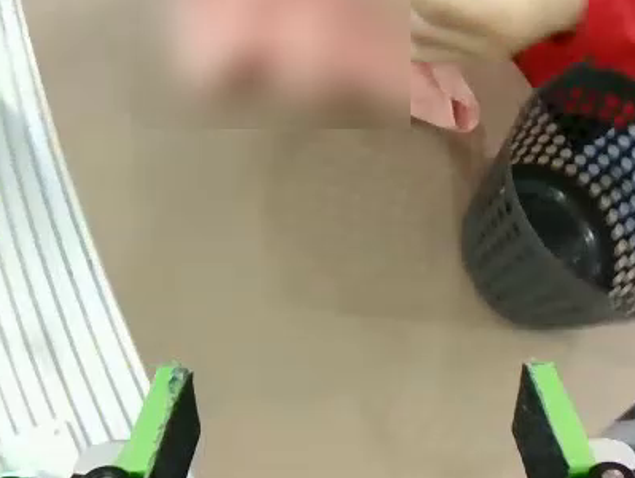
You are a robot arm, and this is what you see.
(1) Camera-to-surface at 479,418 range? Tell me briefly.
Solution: I'd estimate 0.595 meters.
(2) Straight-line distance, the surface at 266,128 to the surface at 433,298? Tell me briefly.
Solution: That's roughly 0.276 meters.
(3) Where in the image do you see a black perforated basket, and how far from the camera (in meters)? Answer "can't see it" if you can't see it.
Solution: 589,215, 0.668 meters
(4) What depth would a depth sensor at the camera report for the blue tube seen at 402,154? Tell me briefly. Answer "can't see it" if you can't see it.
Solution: can't see it
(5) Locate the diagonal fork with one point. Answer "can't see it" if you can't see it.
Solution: can't see it
